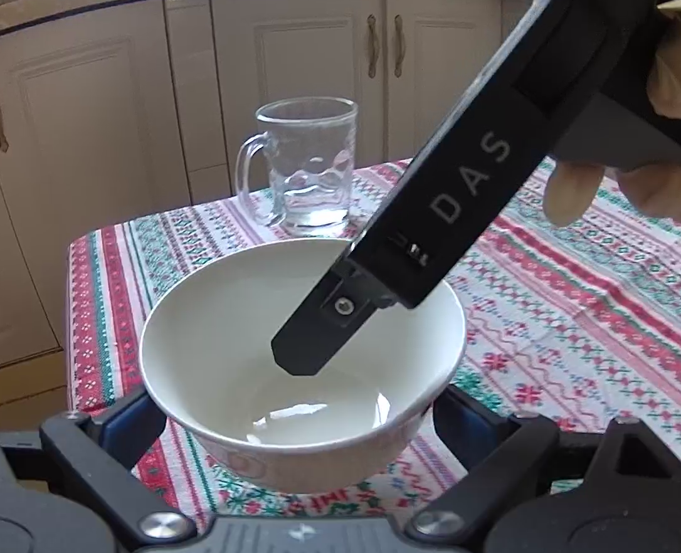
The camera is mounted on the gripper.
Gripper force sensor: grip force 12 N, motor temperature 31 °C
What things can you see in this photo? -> A white bowl, a clear glass mug, a patterned tablecloth, cupboards, black gripper parts and a hand holding a black device marked DAS.
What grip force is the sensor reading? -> 12 N
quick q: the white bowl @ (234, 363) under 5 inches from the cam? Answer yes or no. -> No
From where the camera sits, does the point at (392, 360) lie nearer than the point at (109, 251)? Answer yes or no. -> Yes
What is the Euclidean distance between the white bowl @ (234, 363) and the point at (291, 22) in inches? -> About 32.9 inches
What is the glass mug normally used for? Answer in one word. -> Drinking
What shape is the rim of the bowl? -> Round, like a circle
